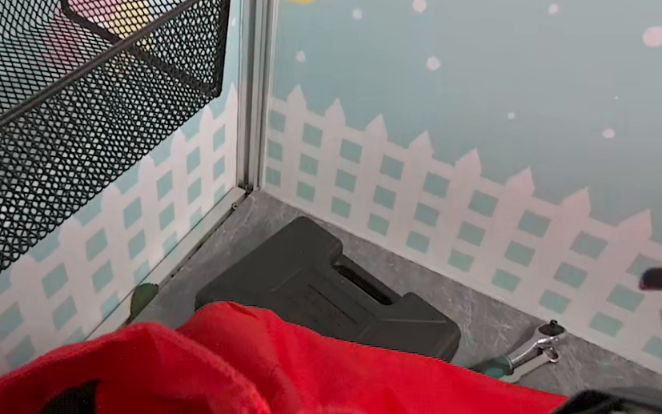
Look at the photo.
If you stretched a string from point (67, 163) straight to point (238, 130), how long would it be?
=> distance from point (67, 163) to point (238, 130) is roughly 55.1 cm
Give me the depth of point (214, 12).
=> The distance between the lens and point (214, 12) is 31.2 cm.
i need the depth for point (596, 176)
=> Point (596, 176) has a depth from the camera of 64.0 cm.
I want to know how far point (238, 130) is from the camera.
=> The depth of point (238, 130) is 78.7 cm.
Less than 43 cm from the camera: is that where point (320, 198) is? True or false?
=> False
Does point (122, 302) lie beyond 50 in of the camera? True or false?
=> False
